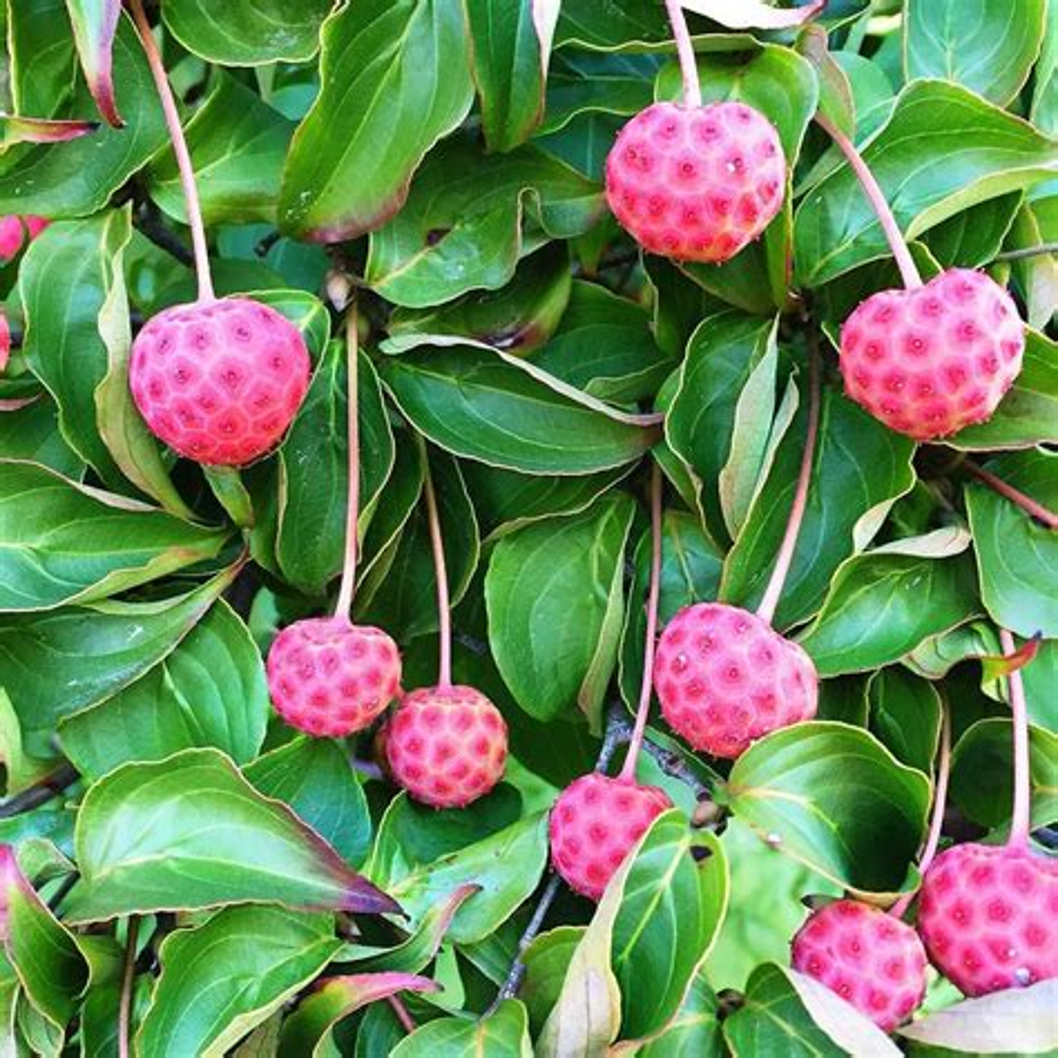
So how far is the drooping fruit @ (219, 378) from the fruit stem @ (650, 630)?
Options: 7.7 cm | 4.6 cm
7.7 cm

Planning a pinch grasp: is the drooping fruit @ (219, 378) narrower than the 1.1 cm finger gap?
Options: Yes | No
No

Work out how long the fruit stem @ (650, 630) is.
Options: 18.2 cm | 9.3 cm | 4.7 cm | 2.4 cm
4.7 cm

Not the length, the width: how wide is the green leaf @ (202, 847)?
2.3 cm

